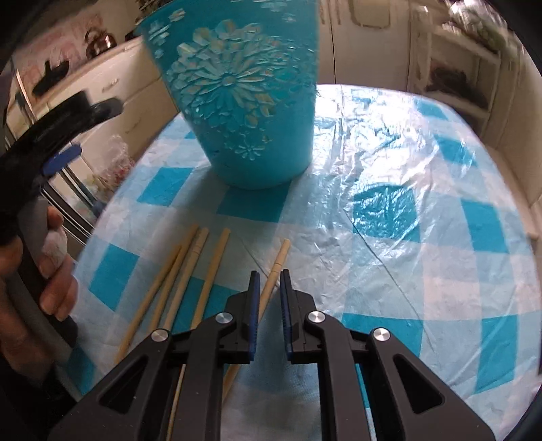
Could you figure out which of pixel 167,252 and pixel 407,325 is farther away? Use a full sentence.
Between pixel 167,252 and pixel 407,325, the object deeper in the scene is pixel 167,252.
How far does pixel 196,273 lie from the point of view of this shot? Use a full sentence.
The distance from the camera to pixel 196,273 is 14.6 cm.
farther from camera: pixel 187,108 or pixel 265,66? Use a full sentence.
Between pixel 265,66 and pixel 187,108, the one that lies farther from the camera is pixel 187,108.
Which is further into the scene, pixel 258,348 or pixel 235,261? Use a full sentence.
Between pixel 258,348 and pixel 235,261, the one lying at greater depth is pixel 235,261.
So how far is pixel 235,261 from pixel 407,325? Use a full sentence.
Pixel 407,325 lies at a distance from pixel 235,261 of about 12.7 cm.
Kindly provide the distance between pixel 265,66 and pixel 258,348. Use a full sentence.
A straight line from pixel 265,66 to pixel 258,348 would be 16.5 cm long.
